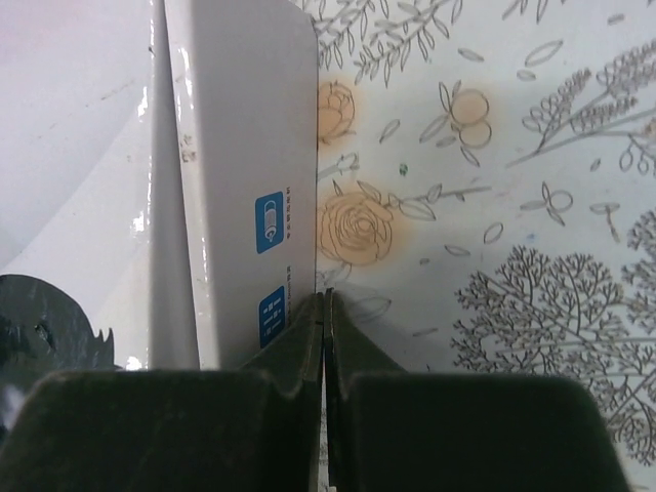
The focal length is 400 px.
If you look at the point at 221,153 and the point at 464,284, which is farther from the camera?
the point at 464,284

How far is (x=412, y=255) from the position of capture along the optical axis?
0.135 m

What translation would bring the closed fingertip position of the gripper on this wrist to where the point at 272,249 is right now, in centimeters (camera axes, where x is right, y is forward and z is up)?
(-1.5, -3.1, 1.9)

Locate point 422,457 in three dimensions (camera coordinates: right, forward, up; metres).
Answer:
(0.007, 0.030, -0.015)

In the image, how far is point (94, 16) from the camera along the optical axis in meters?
0.085

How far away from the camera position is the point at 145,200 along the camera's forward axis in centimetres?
8.5

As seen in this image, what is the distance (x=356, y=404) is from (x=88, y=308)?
0.087 metres

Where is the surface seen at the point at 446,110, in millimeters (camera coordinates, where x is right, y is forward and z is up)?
(35, 118, 41)

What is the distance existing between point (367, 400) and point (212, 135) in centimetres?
7.2

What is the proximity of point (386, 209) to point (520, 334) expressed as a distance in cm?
5.8

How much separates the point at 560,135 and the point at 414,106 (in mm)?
41

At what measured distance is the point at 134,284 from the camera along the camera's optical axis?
0.294ft

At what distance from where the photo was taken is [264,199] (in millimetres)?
111

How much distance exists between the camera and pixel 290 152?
12.1cm

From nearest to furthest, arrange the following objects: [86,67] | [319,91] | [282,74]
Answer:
[86,67] → [282,74] → [319,91]

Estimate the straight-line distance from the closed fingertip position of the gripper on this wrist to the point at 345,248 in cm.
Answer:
2.2

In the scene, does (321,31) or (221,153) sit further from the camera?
(321,31)

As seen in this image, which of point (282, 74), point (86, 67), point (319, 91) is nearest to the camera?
point (86, 67)

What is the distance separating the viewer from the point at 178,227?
0.295ft

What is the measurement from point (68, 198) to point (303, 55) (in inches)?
3.00

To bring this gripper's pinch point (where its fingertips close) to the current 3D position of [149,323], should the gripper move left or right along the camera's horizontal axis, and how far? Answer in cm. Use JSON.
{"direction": "left", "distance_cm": 3.9}

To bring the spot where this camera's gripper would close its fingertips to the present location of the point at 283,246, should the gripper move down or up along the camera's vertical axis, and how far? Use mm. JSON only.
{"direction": "up", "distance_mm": 20}

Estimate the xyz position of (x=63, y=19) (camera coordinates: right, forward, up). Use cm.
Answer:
(-5.9, 8.8, 5.1)

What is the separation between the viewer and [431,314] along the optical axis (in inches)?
5.44

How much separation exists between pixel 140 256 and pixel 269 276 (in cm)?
3.9

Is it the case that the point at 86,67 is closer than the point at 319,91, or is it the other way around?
the point at 86,67

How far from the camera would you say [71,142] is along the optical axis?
92mm
